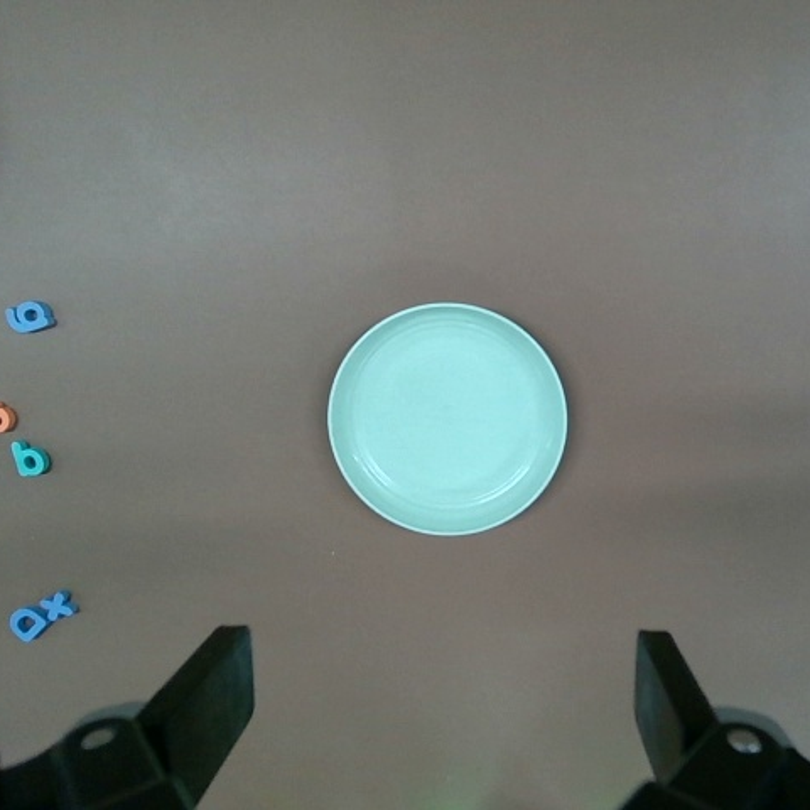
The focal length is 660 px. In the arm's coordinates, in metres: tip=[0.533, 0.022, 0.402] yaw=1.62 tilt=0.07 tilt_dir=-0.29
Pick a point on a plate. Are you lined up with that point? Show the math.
Plate: at (446, 404)
Going straight down, the gripper lands at: (486, 394)
Offset right in the image ≈ -0.034 m
Offset up in the image ≈ -0.008 m
Image right, in the arm's axes = (cos(yaw), sin(yaw)) = (cos(1.62), sin(1.62)) = (-0.049, 0.999)
Image up, in the arm's axes = (-sin(yaw), cos(yaw)) = (-0.999, -0.049)
Move = offset right * image right + offset up * image up = -0.034 * (-0.049, 0.999) + (-0.008) * (-0.999, -0.049) = (0.010, -0.034) m
Target = tip + move = (0.533, 0.022) + (0.010, -0.034) = (0.543, -0.012) m
Length of the move = sqrt(0.010^2 + (-0.034)^2) = 0.035 m
Lined up (within 0.02 m)? 0.035 >= 0.02, so no
